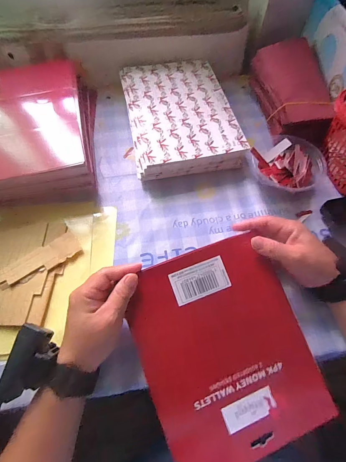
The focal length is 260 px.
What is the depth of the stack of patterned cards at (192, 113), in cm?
50.1
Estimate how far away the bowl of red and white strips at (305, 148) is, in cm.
44.8
